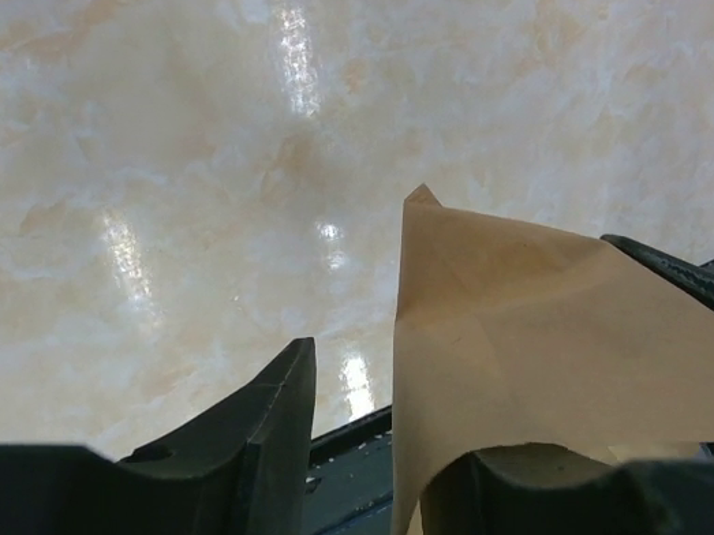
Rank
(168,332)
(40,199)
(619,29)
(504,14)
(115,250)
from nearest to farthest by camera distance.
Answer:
(40,199)
(115,250)
(168,332)
(504,14)
(619,29)

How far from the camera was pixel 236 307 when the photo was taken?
0.922ft

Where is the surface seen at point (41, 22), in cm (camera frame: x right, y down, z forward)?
(-12.0, -9.3, 20.4)

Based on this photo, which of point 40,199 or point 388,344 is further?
point 388,344

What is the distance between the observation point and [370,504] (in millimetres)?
378

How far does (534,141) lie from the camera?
330 millimetres

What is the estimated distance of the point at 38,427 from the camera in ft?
0.842

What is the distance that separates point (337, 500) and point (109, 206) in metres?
0.246

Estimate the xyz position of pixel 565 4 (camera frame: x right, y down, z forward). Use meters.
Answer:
(0.118, -0.148, 0.304)

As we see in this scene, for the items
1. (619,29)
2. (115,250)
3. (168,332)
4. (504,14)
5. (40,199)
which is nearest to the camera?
(40,199)

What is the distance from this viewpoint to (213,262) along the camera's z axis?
26.7cm

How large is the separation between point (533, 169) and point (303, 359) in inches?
10.11

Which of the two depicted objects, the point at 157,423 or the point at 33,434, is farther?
the point at 157,423

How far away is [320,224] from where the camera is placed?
285 mm

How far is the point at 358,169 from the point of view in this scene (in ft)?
0.932

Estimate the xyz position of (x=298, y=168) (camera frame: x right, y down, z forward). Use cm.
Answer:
(-2.9, -4.9, 26.9)

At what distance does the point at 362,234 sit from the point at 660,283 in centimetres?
19.0

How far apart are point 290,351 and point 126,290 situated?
0.495 ft

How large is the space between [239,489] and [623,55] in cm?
36.4

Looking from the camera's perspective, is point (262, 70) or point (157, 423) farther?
point (157, 423)

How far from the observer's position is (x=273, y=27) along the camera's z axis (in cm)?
24.1

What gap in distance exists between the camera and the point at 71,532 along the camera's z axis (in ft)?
0.112
